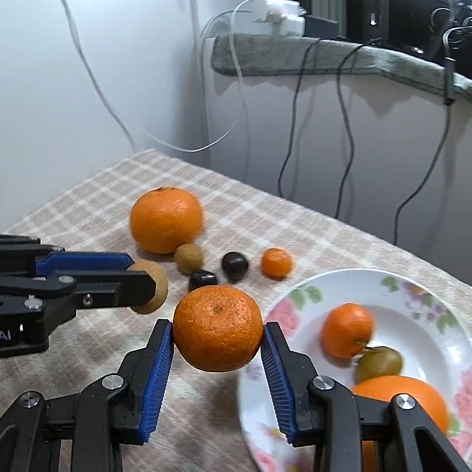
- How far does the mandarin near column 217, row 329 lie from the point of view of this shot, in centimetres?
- Roughly 10.5 centimetres from the viewpoint.
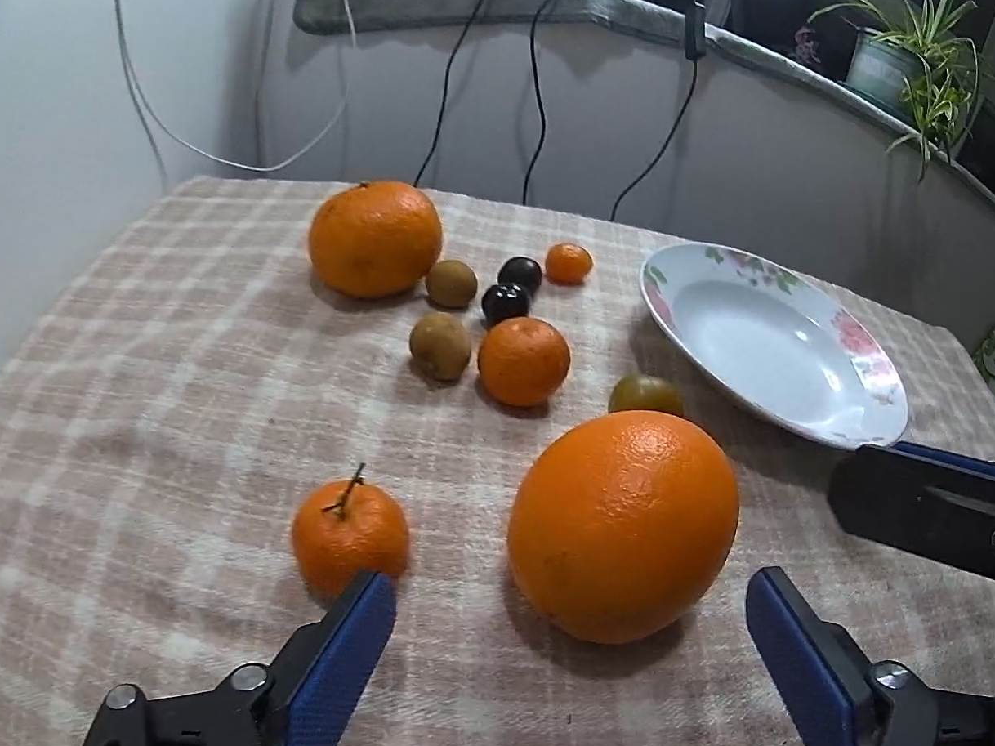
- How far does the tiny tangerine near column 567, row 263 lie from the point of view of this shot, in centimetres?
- Roughly 28.7 centimetres from the viewpoint.
